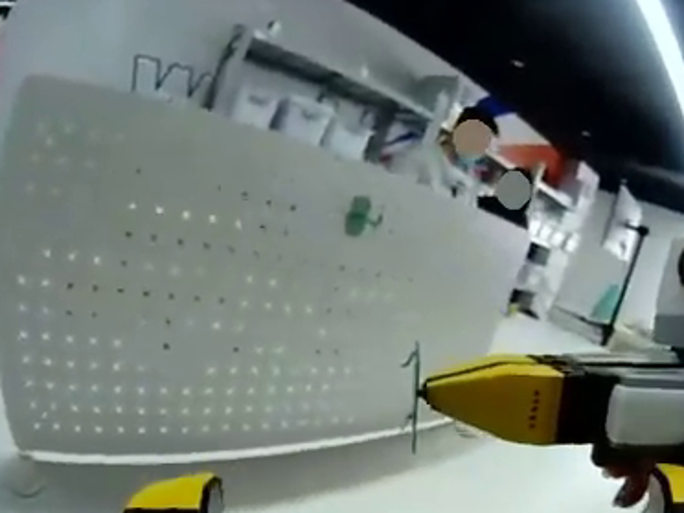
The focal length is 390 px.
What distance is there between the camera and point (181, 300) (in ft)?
1.151

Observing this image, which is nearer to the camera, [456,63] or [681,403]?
[681,403]

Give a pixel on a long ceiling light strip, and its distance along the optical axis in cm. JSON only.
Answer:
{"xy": [648, 2], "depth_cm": 128.5}

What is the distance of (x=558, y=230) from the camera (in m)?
4.280

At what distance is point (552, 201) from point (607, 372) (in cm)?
467.8

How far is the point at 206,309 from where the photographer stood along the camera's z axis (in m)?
0.366

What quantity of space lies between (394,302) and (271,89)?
8.294ft

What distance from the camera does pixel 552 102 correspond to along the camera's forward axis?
11.073ft

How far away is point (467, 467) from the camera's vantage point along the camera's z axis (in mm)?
512

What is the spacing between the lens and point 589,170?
445.6cm

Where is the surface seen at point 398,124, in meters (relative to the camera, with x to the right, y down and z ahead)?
(0.447, -1.162, 3.265)

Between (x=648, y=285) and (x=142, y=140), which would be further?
(x=648, y=285)

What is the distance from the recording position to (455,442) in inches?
22.91

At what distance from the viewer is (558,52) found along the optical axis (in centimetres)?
258.1

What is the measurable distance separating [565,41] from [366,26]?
1.606m

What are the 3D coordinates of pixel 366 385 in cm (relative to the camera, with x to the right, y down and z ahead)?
(3.0, 17.2, 50.7)

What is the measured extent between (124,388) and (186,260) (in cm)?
14.8

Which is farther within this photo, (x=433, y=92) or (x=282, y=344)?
(x=433, y=92)
